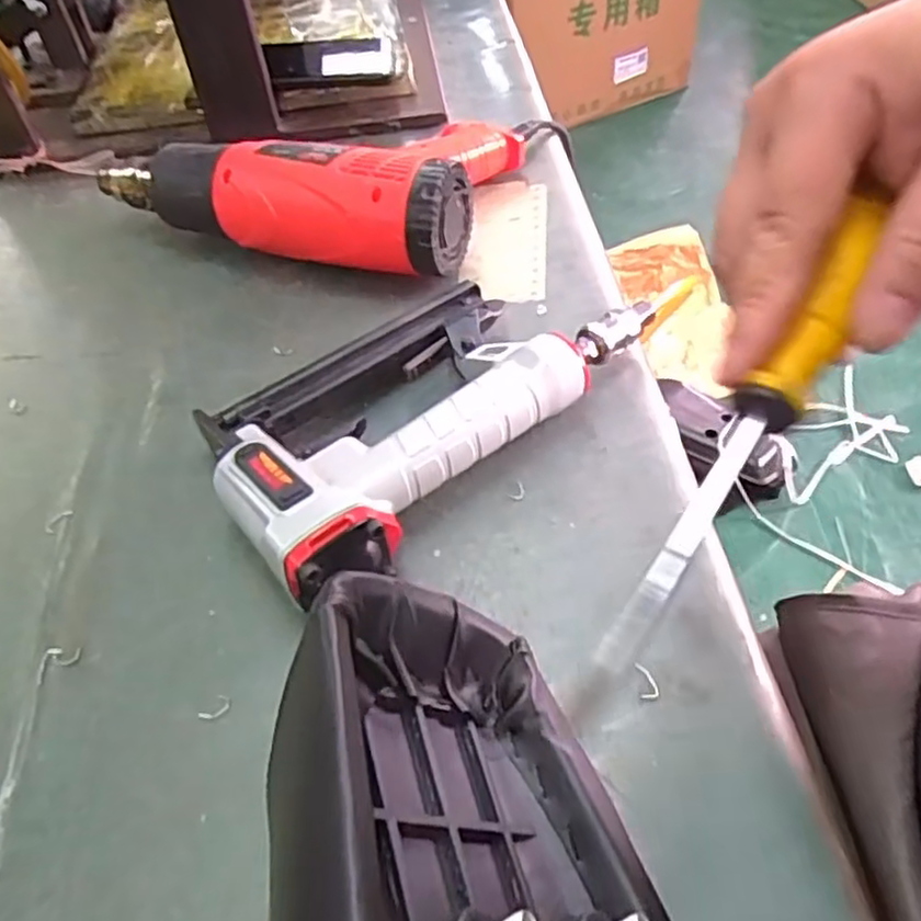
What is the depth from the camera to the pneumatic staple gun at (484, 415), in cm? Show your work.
Edge pixels: (228, 511), (652, 311)
Real span across the view ≈ 24.1 cm
Span in pixels = √((652 - 228)² + (511 - 311)²) = 469 px
Focal length ≈ 750 px
Distance from the camera = focal length · real span / span in pixels = 750 · 24.1 / 469 = 38.5 cm
